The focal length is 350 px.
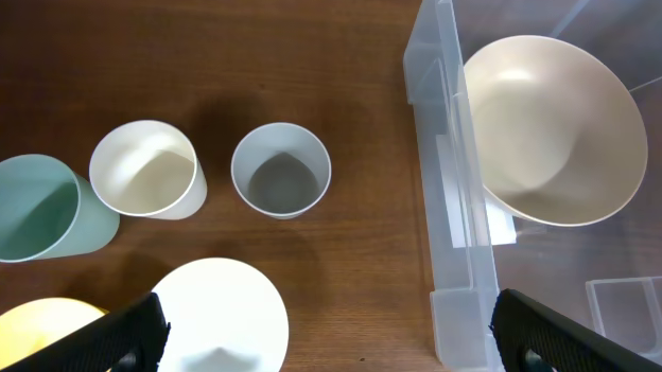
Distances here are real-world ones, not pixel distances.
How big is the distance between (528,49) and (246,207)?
0.341m

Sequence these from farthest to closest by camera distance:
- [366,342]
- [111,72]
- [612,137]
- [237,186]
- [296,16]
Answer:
[296,16] > [111,72] > [612,137] > [366,342] > [237,186]

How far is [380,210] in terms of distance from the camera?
1.174 feet

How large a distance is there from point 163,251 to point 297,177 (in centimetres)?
14.6

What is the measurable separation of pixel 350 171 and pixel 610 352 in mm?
310

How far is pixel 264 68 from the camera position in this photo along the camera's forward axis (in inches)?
15.25

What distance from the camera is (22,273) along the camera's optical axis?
309mm

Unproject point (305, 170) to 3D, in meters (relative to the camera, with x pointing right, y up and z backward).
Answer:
(-0.026, 0.016, -0.354)

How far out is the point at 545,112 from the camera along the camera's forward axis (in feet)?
1.249

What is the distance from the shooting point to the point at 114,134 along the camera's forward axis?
26.5 cm

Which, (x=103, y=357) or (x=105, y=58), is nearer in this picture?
(x=103, y=357)

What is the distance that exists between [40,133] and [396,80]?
0.377 meters

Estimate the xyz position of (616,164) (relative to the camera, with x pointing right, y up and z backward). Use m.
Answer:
(0.281, 0.021, -0.333)

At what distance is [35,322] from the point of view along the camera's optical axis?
274 millimetres

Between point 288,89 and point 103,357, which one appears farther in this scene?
point 288,89

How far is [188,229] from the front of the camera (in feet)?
1.094

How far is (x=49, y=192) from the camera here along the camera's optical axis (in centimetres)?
29.8

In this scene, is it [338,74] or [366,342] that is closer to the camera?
[366,342]

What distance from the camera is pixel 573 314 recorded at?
0.349 metres

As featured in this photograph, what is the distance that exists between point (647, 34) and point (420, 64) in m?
0.236

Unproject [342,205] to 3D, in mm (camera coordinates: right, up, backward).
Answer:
(12, -20, -355)

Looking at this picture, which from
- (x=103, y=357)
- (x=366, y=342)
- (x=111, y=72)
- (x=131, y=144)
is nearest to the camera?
(x=103, y=357)

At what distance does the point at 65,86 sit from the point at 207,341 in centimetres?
30.1
